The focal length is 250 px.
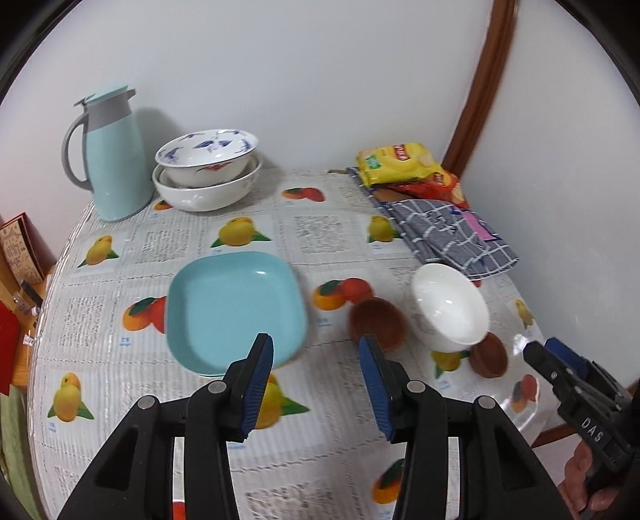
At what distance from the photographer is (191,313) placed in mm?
249

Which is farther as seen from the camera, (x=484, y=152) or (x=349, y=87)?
(x=484, y=152)

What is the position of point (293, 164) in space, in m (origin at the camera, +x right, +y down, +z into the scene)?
(-0.053, -0.270, 0.539)

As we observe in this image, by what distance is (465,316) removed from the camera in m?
0.295

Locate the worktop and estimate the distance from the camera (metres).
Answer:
(320,440), 0.202 metres

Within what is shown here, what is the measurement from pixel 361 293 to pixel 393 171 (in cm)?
30.1

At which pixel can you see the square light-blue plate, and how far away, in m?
(236, 312), 0.265 m

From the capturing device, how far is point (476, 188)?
0.593 metres

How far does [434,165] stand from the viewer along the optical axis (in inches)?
17.72

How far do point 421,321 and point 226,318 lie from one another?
216 mm

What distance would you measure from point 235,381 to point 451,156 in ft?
2.659

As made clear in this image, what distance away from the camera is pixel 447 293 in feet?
1.030

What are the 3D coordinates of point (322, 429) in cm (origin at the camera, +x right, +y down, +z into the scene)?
(0.6, 14.9, 21.0)

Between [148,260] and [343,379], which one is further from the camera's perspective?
[148,260]

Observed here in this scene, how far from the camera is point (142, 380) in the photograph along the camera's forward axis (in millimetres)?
199

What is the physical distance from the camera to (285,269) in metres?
0.277

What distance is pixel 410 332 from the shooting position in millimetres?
303

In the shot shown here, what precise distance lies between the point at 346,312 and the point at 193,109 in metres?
0.476

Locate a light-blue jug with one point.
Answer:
(110, 155)

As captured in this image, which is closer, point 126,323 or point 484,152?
point 126,323
